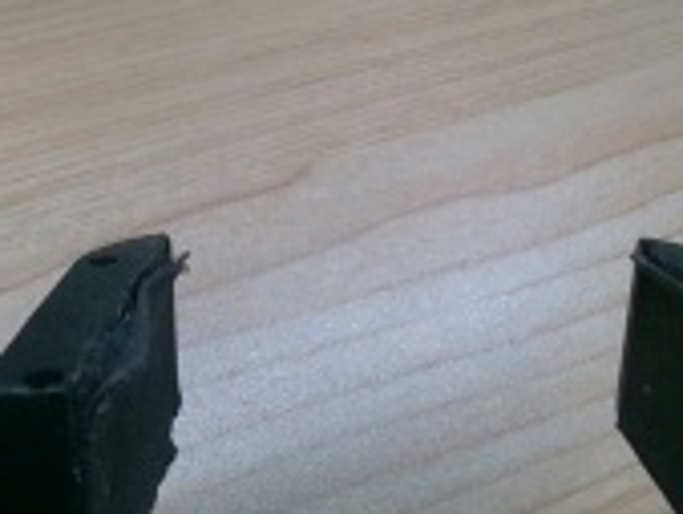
how far away is point (179,135) from the camera in this shot
Use a full sentence. The distance between the camera and point (179,135) comes out to 15.8 cm.
What's the 3D distance point (519,131) to point (256,50)? Tell me briefly. Between point (519,131) and point (256,50), the distance is 5.4 cm.
What depth does the camera see point (256,50) at? Use a full sentence. The distance between the camera and point (256,50) comes out to 17.4 cm.
Distance of point (187,281) from the lens? Tell me briefly. Point (187,281) lies at roughly 14.1 cm from the camera.
